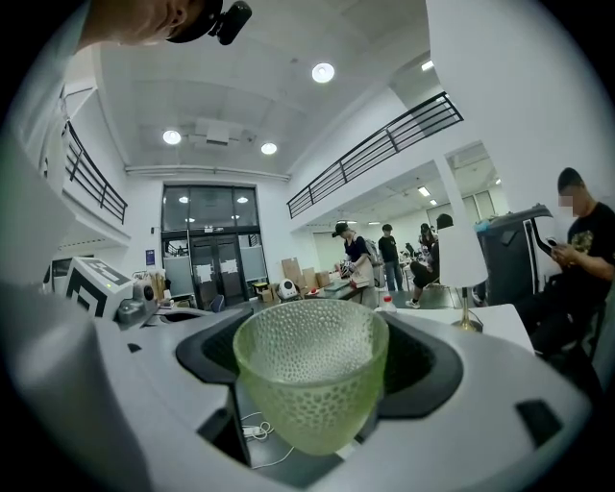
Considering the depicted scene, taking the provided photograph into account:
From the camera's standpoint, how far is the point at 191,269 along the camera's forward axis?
3764 millimetres

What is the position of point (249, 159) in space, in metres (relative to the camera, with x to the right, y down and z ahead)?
(-2.370, -3.133, 4.731)

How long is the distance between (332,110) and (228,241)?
5304mm

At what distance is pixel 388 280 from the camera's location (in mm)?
3117

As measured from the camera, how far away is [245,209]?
5.192m

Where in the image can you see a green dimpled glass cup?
[310, 376]

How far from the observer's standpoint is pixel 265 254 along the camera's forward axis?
5.134 meters

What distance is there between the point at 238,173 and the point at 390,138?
4.959 m

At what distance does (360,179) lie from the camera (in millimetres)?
3140

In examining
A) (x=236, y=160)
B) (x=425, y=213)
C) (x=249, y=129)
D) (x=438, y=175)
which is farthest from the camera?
(x=425, y=213)

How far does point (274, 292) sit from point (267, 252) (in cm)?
147.6

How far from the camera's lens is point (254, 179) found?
5.248m

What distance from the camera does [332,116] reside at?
11.126ft

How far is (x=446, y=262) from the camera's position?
1.213ft

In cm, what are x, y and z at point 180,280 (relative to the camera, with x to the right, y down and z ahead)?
(-410.4, 111.0, 351.6)

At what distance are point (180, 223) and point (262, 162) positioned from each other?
3687 mm

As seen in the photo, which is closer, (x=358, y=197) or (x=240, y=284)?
(x=358, y=197)

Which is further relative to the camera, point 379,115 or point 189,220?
point 189,220
